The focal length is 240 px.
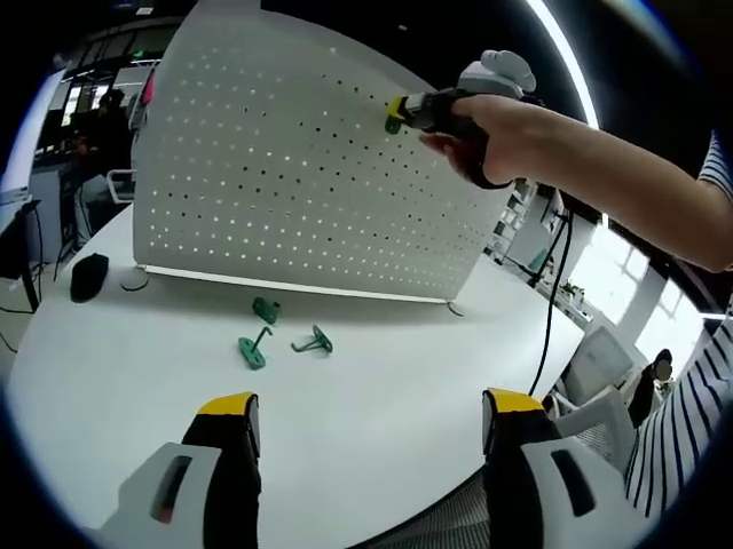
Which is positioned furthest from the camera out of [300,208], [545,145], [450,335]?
[450,335]

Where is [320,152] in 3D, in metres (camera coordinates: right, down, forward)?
(-0.067, -0.178, 0.296)

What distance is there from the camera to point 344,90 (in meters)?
0.254

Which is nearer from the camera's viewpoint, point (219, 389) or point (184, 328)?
point (219, 389)

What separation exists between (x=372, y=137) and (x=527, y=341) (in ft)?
2.290

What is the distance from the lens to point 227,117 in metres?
0.214

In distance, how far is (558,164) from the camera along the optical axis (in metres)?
0.113

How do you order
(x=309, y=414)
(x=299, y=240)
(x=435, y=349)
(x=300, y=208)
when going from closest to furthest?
1. (x=309, y=414)
2. (x=300, y=208)
3. (x=299, y=240)
4. (x=435, y=349)

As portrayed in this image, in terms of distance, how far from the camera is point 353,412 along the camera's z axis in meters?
0.240

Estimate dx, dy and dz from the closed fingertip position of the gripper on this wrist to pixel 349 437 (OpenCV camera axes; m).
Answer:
(-0.016, 0.108, 0.086)

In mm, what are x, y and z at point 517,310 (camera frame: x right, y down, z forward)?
(616, 119, 865)

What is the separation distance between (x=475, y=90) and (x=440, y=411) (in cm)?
37.8

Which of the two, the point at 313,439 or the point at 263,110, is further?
the point at 263,110

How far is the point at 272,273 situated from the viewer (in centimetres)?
37.0

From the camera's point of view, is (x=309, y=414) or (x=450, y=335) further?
(x=450, y=335)

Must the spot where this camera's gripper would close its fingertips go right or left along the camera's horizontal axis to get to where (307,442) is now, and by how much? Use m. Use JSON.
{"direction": "left", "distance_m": 0.055}

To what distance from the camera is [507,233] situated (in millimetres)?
3992

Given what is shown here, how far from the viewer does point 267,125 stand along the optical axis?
245mm

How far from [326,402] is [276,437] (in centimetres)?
7.4

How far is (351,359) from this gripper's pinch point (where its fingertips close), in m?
0.199

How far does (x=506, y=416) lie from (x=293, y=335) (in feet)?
0.928

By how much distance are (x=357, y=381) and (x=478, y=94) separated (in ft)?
1.137

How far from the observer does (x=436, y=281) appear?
55.6 cm

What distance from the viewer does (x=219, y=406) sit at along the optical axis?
0.078 metres

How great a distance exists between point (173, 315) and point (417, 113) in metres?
0.386

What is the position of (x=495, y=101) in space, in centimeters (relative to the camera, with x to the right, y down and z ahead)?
(10.6, -15.1, 14.0)

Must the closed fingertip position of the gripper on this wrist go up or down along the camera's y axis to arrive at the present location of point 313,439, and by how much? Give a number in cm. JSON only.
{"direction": "down", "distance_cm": 10.2}
